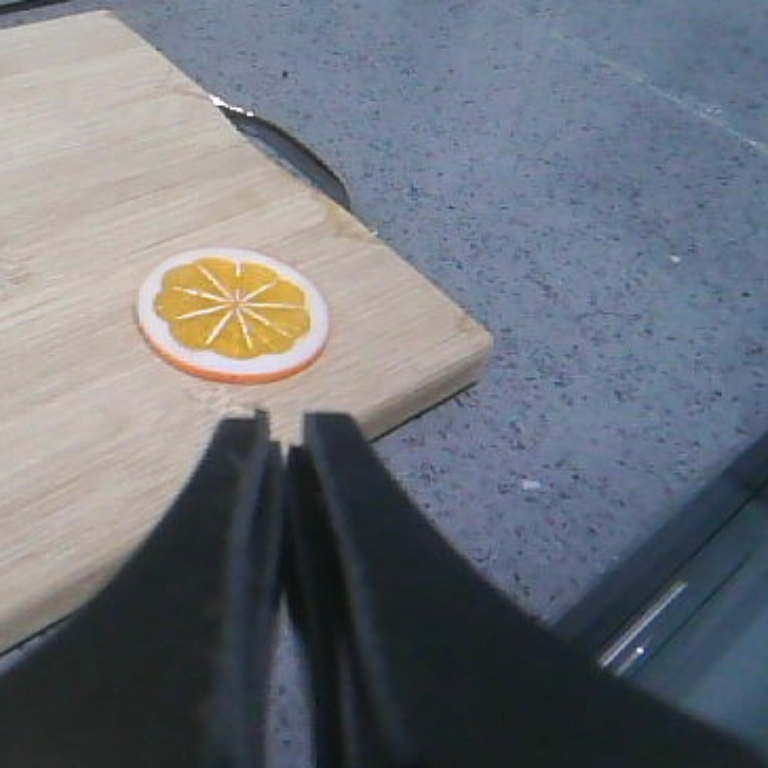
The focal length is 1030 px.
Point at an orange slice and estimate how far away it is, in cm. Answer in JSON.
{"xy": [233, 315], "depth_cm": 30.7}
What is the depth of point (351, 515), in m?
0.095
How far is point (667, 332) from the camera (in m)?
0.359
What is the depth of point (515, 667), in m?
0.070
